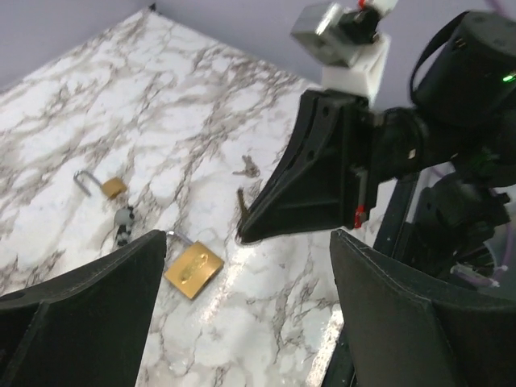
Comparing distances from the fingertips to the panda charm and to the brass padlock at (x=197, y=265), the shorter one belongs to the brass padlock.
